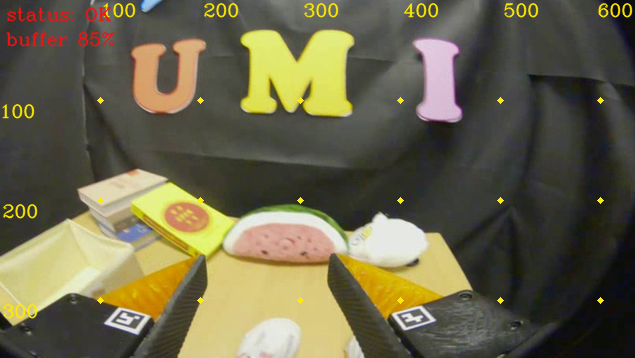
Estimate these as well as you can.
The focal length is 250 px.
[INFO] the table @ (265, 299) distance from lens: 0.46 meters
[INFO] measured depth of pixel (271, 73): 0.71 meters
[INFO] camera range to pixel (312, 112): 0.75 meters
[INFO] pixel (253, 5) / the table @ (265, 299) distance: 0.94 meters
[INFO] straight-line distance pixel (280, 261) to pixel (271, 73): 0.62 meters
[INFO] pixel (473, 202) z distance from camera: 0.84 meters
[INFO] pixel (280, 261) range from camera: 0.60 meters
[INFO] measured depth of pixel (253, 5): 0.62 meters
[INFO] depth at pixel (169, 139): 0.78 meters
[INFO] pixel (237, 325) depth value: 0.37 meters
